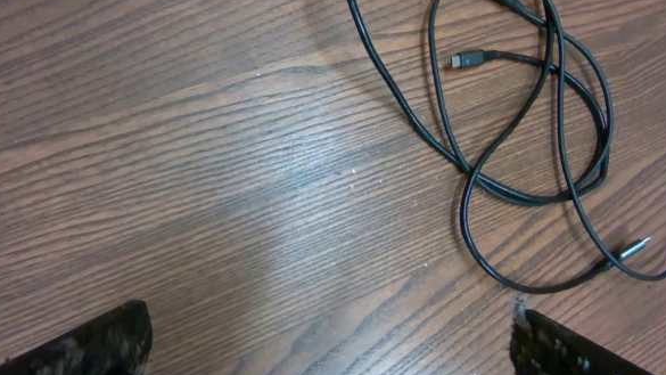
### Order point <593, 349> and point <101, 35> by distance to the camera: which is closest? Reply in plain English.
It's point <593, 349>.

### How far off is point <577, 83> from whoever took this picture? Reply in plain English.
0.289 meters, roughly.

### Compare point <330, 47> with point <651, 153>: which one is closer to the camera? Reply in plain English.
Point <330, 47> is nearer the lens.

